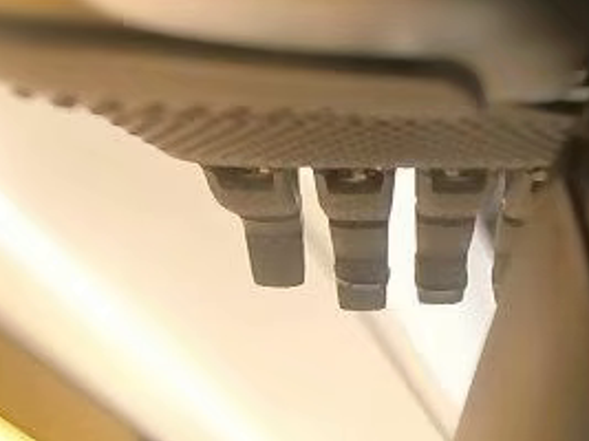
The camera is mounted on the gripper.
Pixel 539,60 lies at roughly 2.8 inches from the camera.
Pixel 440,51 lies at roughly 3.0 inches from the camera.
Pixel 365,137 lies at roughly 3.8 inches from the camera.
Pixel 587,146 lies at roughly 2.3 inches from the camera.
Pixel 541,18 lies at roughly 2.8 inches from the camera.
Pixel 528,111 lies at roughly 3.0 inches from the camera.
